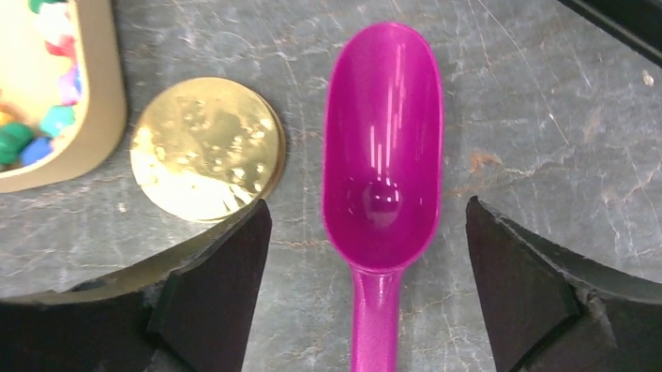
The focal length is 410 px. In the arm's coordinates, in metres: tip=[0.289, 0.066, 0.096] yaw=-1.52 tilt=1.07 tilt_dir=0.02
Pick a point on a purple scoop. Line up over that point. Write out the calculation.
Purple scoop: pixel (383, 114)
Where the gripper would land: (363, 218)
Error right in the picture: about 0.011 m
Error up in the picture: about 0.053 m
Picture right, in the arm's axes = (cos(yaw), sin(yaw)) = (cos(-1.52), sin(-1.52)) = (0.051, -0.999)
Picture up, in the arm's axes = (-sin(yaw), cos(yaw)) = (0.999, 0.051)
Move = error right * picture right + error up * picture up = 0.011 * (0.051, -0.999) + 0.053 * (0.999, 0.051) = (0.054, -0.008) m
New position = tip + move = (0.289, 0.066) + (0.054, -0.008) = (0.343, 0.058) m
Length of the move = sqrt(0.054^2 + (-0.008)^2) = 0.055 m
Lined up to begin with (within 0.02 m)? 0.055 >= 0.02, so no
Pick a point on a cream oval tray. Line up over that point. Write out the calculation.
Cream oval tray: pixel (24, 70)
Where the gripper would land: (363, 218)
Error right in the picture: about -0.197 m
Error up in the picture: about 0.086 m
Picture right, in the arm's axes = (cos(yaw), sin(yaw)) = (cos(-1.52), sin(-1.52)) = (0.051, -0.999)
Picture up, in the arm's axes = (-sin(yaw), cos(yaw)) = (0.999, 0.051)
Move = error right * picture right + error up * picture up = -0.197 * (0.051, -0.999) + 0.086 * (0.999, 0.051) = (0.076, 0.201) m
New position = tip + move = (0.289, 0.066) + (0.076, 0.201) = (0.365, 0.267) m
Length of the move = sqrt(0.076^2 + 0.201^2) = 0.215 m
Lined up to begin with (within 0.02 m)? 0.215 >= 0.02, so no
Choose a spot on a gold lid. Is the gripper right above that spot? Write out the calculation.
Gold lid: pixel (209, 138)
Where the gripper would land: (363, 218)
Error right in the picture: about -0.086 m
Error up in the picture: about 0.044 m
Picture right, in the arm's axes = (cos(yaw), sin(yaw)) = (cos(-1.52), sin(-1.52)) = (0.051, -0.999)
Picture up, in the arm's axes = (-sin(yaw), cos(yaw)) = (0.999, 0.051)
Move = error right * picture right + error up * picture up = -0.086 * (0.051, -0.999) + 0.044 * (0.999, 0.051) = (0.040, 0.088) m
New position = tip + move = (0.289, 0.066) + (0.040, 0.088) = (0.329, 0.154) m
Length of the move = sqrt(0.040^2 + 0.088^2) = 0.097 m
Lined up (within 0.02 m)? 0.097 >= 0.02, so no
